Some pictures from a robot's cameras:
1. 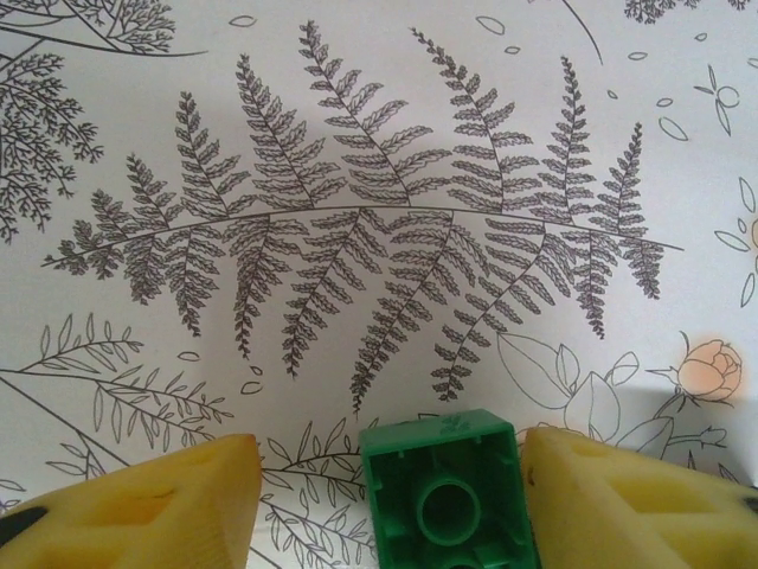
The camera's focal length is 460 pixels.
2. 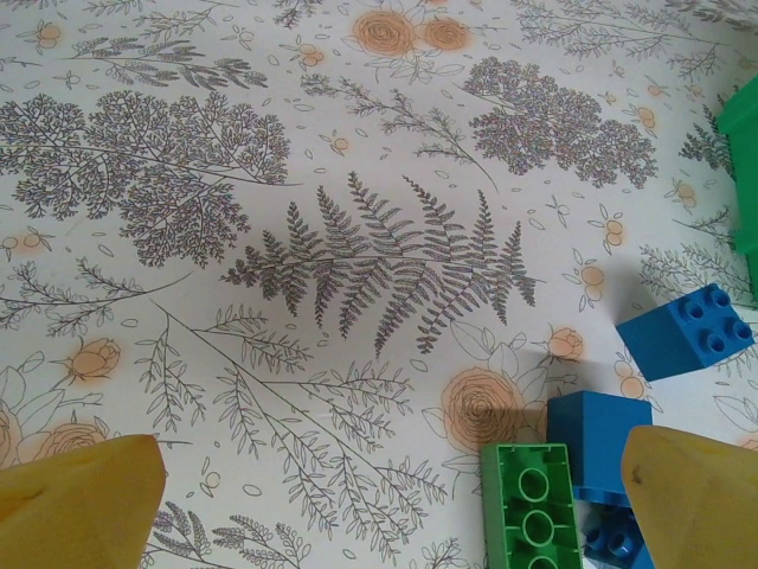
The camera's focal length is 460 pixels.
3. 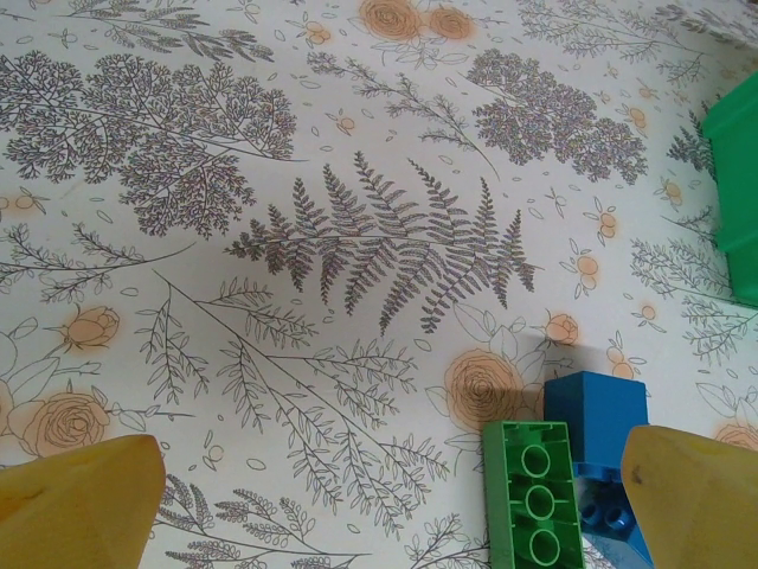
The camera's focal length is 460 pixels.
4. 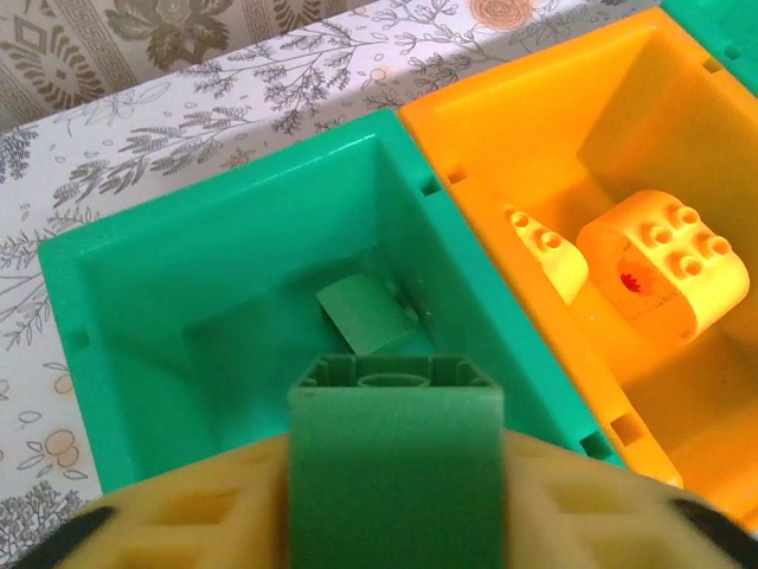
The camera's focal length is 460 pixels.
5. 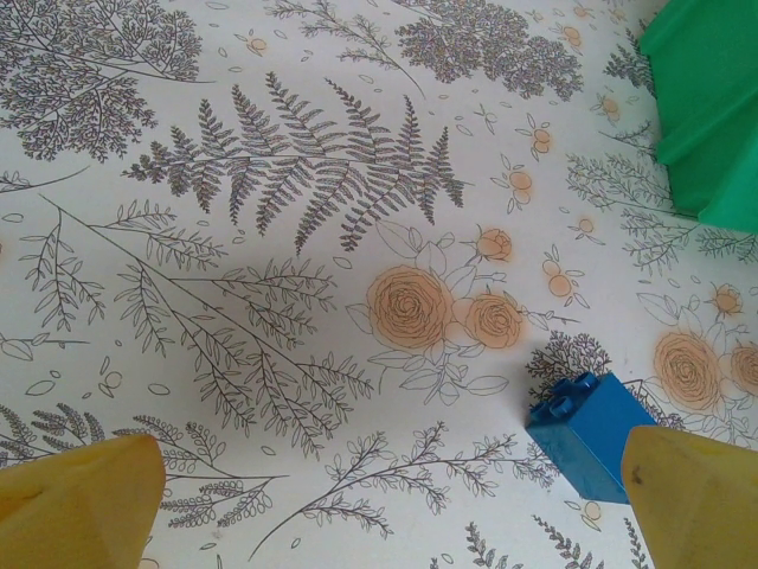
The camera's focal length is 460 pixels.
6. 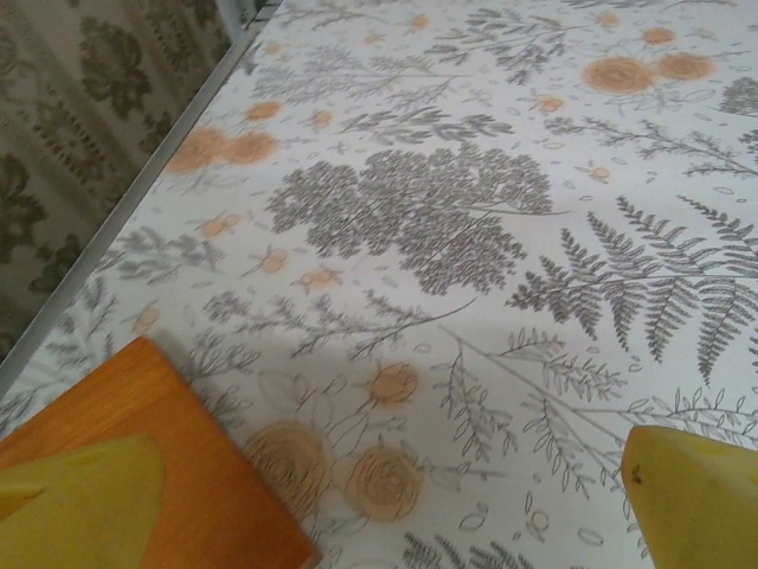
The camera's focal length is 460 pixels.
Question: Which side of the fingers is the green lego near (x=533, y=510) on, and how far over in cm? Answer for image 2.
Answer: That's 5.9 centimetres to the right.

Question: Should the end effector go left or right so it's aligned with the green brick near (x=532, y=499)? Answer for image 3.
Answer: Looks like right.

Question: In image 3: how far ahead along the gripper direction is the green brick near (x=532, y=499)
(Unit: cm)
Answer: 6.5 centimetres in the pointing direction.

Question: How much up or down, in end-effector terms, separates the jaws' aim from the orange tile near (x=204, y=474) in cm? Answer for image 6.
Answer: Nudge it 6.5 centimetres down.

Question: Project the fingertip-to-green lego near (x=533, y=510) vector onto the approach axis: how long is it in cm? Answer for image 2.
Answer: 5.8 centimetres along the approach axis.

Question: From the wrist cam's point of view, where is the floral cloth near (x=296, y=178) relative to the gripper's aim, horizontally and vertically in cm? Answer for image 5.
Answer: Move the gripper 4.3 centimetres to the left and 2.2 centimetres up.

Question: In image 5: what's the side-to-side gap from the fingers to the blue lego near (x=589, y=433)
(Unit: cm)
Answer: 7.6 centimetres to the right, approximately.

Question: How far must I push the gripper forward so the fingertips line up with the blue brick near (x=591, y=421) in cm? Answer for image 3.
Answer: 7.9 centimetres or so.

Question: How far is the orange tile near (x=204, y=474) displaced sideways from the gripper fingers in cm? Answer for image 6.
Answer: Roughly 6.8 centimetres to the left for the orange tile near (x=204, y=474).

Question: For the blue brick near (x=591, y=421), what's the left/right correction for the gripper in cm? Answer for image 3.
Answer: 8.5 centimetres to the right to line up with the blue brick near (x=591, y=421).

